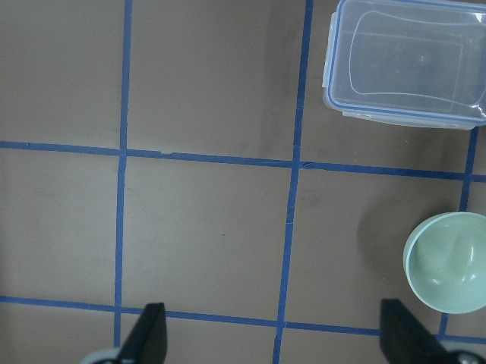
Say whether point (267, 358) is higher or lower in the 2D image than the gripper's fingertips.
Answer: lower
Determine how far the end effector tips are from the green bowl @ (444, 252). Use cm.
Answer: about 43.0 cm
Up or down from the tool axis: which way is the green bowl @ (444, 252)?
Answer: down
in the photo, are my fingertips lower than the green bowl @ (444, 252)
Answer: yes
